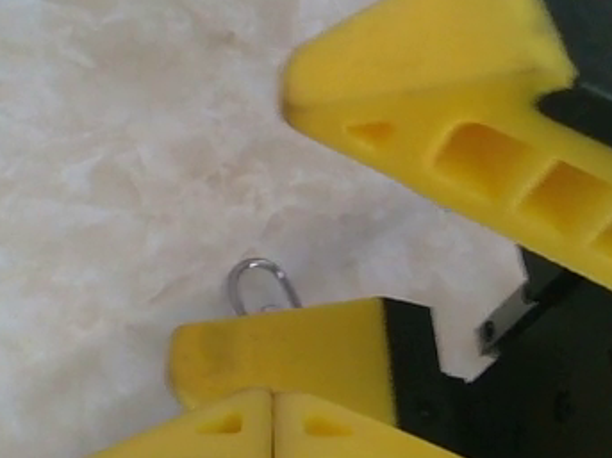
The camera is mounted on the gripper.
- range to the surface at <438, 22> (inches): 3.8
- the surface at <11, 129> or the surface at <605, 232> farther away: surface at <11, 129>
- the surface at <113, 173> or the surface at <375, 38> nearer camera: surface at <375, 38>
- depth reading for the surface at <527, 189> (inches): 3.7
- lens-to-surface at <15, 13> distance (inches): 12.3
